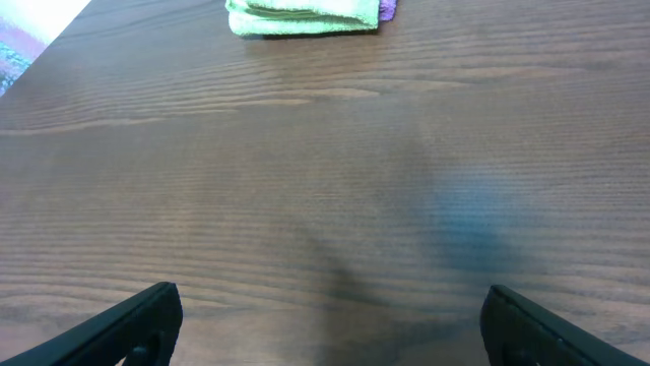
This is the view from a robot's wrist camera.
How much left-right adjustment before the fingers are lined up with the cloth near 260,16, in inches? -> left: 2.8 inches
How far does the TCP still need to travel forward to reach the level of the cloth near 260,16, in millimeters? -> 320 millimeters
